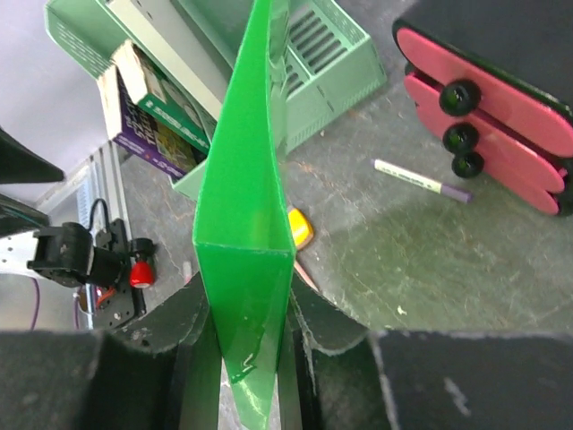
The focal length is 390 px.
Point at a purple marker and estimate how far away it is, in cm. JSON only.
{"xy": [459, 194], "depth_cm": 42.6}
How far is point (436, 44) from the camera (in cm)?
31.3
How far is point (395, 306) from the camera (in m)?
0.429
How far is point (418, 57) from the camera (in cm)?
34.9
